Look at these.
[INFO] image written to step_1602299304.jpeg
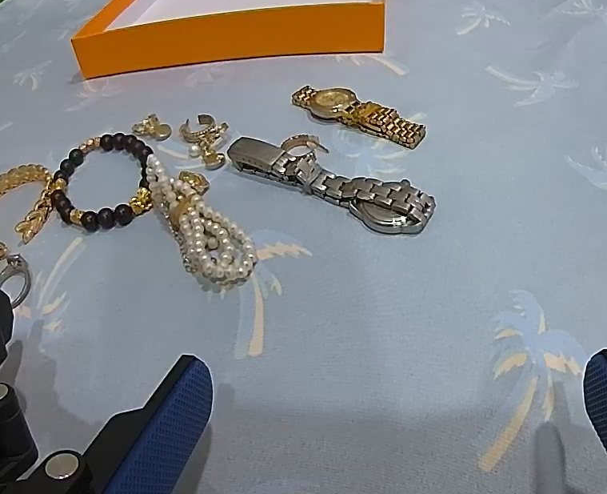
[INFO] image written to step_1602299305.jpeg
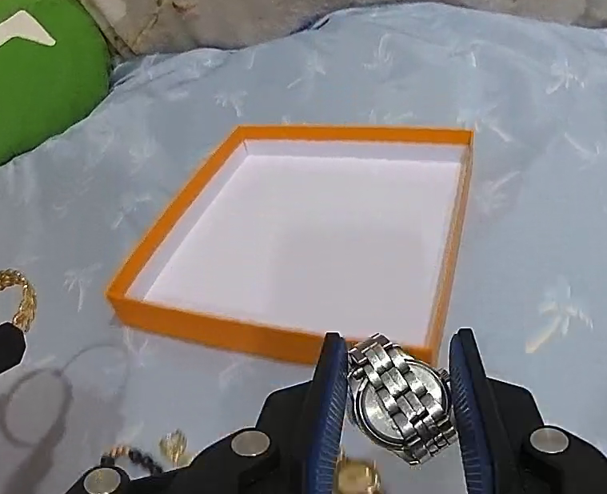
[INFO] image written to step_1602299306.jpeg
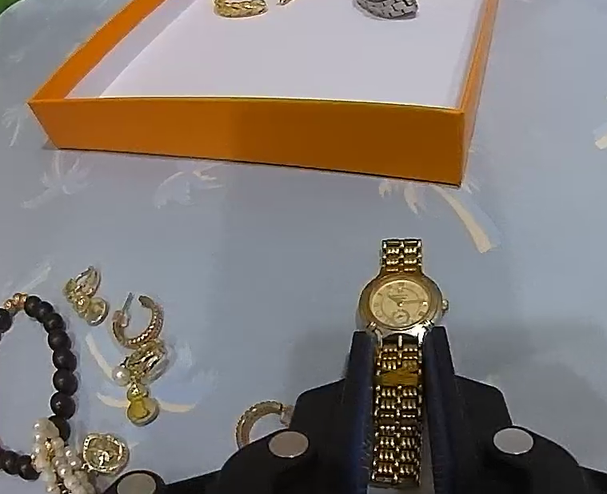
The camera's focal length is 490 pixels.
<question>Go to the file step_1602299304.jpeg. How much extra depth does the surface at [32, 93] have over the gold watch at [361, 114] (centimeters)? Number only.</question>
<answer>9.6</answer>
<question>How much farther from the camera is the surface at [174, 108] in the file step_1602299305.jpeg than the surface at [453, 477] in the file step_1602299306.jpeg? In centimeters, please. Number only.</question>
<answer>45.3</answer>
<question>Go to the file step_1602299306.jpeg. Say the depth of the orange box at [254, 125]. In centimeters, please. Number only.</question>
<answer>16.9</answer>
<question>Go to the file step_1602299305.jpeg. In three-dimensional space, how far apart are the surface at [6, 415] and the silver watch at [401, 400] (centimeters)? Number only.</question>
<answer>28.7</answer>
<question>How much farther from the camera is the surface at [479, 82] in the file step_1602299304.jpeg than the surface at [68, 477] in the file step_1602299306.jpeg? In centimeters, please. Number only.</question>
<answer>12.6</answer>
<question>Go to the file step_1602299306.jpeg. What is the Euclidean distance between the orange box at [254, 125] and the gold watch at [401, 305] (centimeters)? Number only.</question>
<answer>8.1</answer>
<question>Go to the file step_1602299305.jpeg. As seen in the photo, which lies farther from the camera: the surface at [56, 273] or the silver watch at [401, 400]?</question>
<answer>surface at [56, 273]</answer>
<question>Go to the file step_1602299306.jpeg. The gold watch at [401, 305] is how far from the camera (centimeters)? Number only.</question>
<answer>13.2</answer>
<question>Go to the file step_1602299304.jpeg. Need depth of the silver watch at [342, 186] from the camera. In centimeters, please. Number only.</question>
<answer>19.3</answer>
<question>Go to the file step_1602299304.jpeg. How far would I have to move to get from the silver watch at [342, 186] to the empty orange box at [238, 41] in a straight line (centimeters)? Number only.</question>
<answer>13.9</answer>
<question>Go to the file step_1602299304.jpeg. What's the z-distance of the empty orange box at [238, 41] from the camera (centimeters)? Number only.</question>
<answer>27.6</answer>
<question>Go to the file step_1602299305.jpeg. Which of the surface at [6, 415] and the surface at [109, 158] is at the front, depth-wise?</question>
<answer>surface at [6, 415]</answer>
